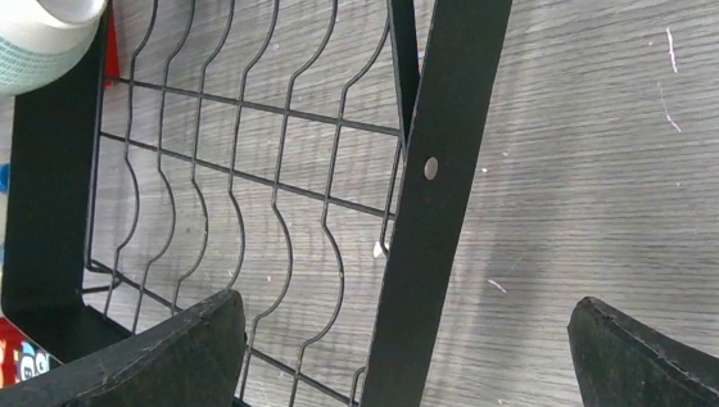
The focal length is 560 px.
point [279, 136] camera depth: 31.9 cm.
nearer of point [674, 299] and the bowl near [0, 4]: Point [674, 299].
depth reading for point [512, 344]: 23.1 cm.
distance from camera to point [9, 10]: 23.9 cm.
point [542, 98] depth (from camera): 22.4 cm.
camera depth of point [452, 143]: 20.5 cm.
